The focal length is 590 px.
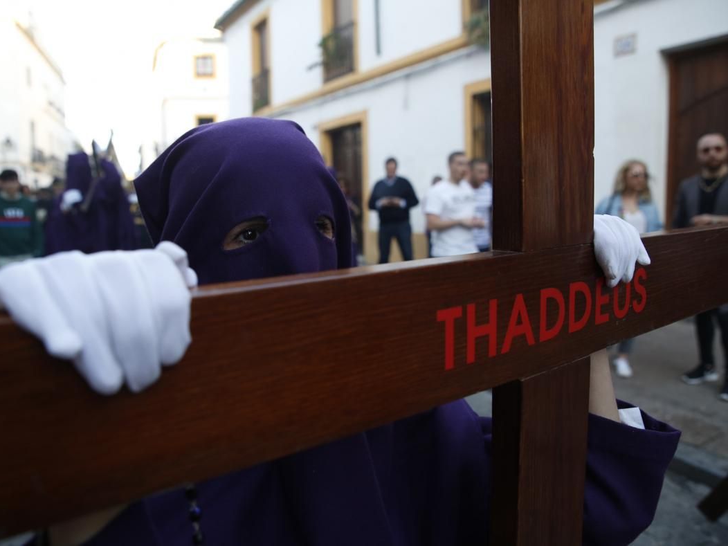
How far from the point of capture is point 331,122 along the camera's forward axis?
11.4 meters

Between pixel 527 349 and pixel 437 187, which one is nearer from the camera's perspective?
pixel 527 349

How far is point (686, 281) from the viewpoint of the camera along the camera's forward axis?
3.46 feet

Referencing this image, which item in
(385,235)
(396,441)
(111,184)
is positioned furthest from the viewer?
(385,235)

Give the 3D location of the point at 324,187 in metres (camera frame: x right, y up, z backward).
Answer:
(-0.08, 0.16, -1.13)

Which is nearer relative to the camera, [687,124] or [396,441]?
[396,441]

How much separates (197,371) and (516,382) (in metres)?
0.47

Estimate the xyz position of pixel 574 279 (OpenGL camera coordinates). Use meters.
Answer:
(0.30, -0.01, -0.84)

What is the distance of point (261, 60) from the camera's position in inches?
568

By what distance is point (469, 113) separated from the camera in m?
8.14

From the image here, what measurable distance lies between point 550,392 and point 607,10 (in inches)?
252

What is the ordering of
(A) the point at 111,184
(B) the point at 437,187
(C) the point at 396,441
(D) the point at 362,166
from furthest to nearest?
(D) the point at 362,166
(A) the point at 111,184
(B) the point at 437,187
(C) the point at 396,441

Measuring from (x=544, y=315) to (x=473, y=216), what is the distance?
13.9ft

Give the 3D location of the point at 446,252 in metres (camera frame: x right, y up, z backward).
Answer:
(0.70, 0.17, -5.02)

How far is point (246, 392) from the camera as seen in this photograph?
0.54 meters

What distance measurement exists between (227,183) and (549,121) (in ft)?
1.82

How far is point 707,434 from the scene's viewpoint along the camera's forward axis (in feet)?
10.8

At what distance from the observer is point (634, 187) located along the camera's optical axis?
4.26 metres

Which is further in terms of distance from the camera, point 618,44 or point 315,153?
point 618,44

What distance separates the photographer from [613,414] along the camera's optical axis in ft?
3.41

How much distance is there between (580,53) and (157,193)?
0.86 m

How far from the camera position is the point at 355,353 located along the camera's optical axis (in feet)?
2.00

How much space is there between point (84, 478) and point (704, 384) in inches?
177
